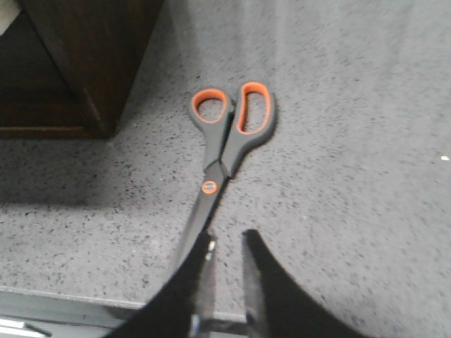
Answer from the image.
**my fingertips and the scissors at column 227, row 141, less than 7 cm apart? (yes/no)**
No

